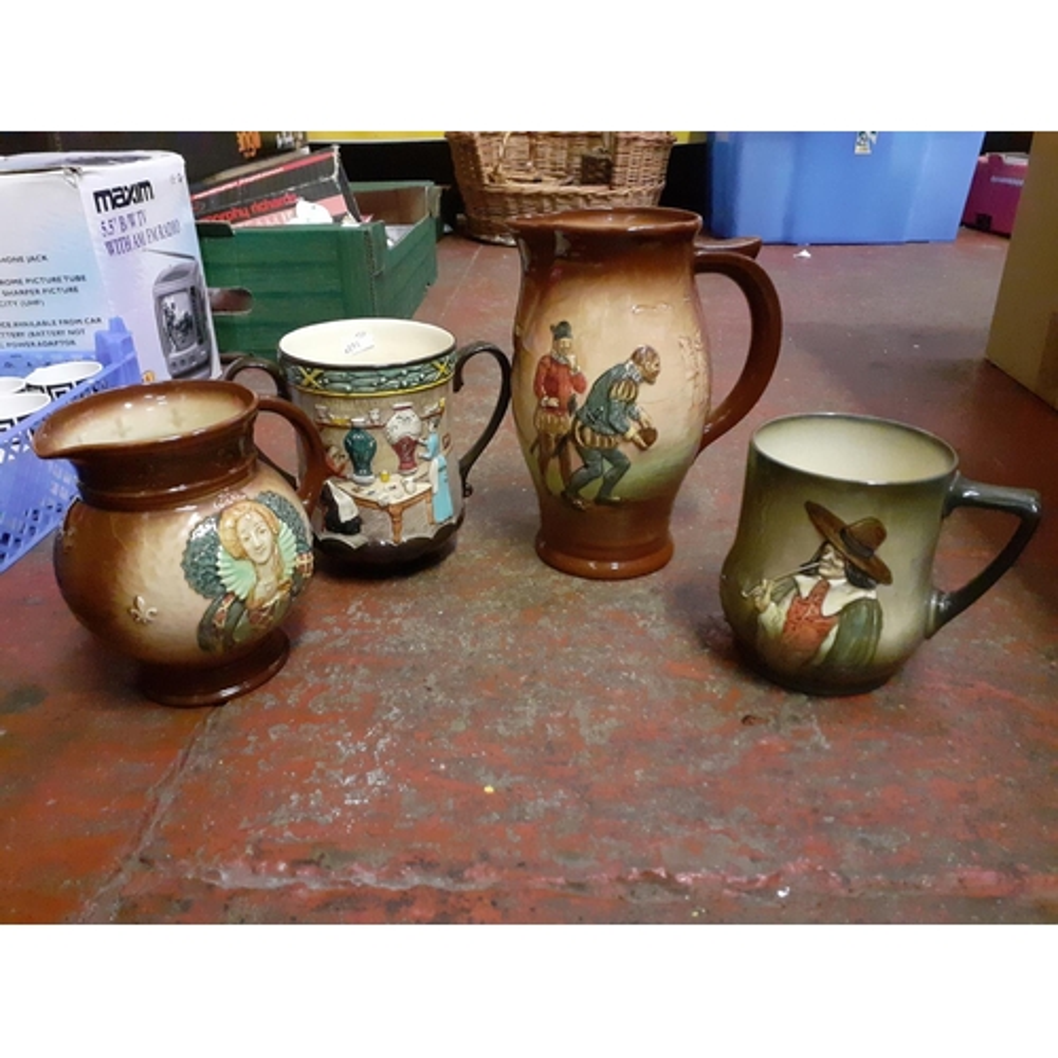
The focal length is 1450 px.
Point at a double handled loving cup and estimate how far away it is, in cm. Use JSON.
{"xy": [384, 434], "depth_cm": 90.6}
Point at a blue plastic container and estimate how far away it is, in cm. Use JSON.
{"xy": [841, 185], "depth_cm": 192.6}
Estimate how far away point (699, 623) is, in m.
0.918
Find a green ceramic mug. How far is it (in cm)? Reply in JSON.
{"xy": [851, 549], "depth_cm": 81.2}
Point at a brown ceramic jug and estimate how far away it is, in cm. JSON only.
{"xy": [623, 377], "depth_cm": 88.8}
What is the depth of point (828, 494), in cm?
80.5
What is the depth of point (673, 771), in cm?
81.3
